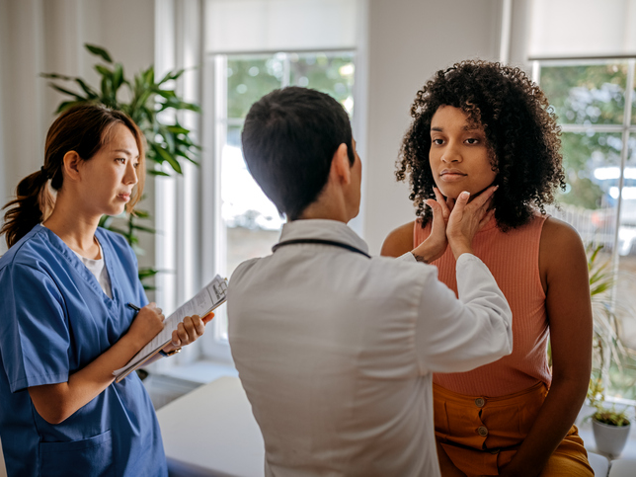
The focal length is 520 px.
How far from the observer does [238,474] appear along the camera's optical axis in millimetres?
1591

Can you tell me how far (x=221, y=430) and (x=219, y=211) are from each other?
1.38 meters

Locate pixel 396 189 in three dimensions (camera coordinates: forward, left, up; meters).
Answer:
(2.34, -0.35, 0.22)

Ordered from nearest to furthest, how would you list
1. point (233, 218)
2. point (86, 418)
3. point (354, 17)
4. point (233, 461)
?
point (86, 418)
point (233, 461)
point (354, 17)
point (233, 218)

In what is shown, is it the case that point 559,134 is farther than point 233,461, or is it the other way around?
point 233,461

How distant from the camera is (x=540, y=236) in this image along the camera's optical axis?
1226mm

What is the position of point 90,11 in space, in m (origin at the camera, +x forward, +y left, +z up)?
(2.77, 1.21, 1.21)

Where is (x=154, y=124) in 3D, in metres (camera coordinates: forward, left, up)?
(2.36, 0.74, 0.51)

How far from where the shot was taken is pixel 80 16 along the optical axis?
2722 mm

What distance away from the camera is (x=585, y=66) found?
2.19m

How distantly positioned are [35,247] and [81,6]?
6.70ft

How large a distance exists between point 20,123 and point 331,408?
2.71 m

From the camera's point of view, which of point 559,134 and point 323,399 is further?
point 559,134

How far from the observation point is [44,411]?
1.16 metres

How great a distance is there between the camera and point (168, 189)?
2748mm

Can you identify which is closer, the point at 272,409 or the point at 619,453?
the point at 272,409

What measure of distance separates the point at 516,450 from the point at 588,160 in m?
1.48

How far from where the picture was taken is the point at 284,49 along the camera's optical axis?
8.49ft

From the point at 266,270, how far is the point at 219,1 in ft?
7.48

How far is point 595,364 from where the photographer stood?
201 centimetres

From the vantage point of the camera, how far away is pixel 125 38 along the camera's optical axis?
2750mm

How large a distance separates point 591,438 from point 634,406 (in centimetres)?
22

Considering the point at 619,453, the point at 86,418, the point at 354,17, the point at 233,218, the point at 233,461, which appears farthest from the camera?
the point at 233,218
